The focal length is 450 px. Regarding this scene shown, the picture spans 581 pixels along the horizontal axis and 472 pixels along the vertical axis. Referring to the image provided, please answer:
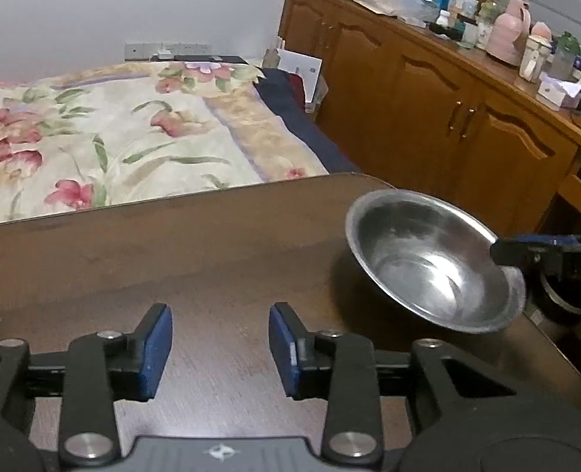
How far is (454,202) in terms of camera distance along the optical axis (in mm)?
1395

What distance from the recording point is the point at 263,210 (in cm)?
33.7

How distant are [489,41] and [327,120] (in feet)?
2.581

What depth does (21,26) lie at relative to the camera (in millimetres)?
1436

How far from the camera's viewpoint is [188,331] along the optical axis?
0.777 ft

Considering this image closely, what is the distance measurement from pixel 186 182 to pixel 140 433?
2.178ft

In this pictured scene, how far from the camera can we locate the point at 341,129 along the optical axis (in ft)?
6.012

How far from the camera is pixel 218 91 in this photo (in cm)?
113.6

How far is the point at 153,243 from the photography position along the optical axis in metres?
0.281

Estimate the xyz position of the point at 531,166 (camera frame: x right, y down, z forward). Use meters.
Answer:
(0.694, -0.184, 1.136)

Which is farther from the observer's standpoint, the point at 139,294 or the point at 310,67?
the point at 310,67

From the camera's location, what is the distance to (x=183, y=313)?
0.244m

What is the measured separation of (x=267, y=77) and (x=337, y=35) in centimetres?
66.5

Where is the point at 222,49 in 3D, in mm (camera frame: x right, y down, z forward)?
(-307, -898, 2004)

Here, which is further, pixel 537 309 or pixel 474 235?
pixel 537 309

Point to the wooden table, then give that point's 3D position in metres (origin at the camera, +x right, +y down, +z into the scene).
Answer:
(40,275), at (-0.145, 0.025, 0.233)

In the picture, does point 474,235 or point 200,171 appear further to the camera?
point 200,171

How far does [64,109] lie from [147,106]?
20.2 cm
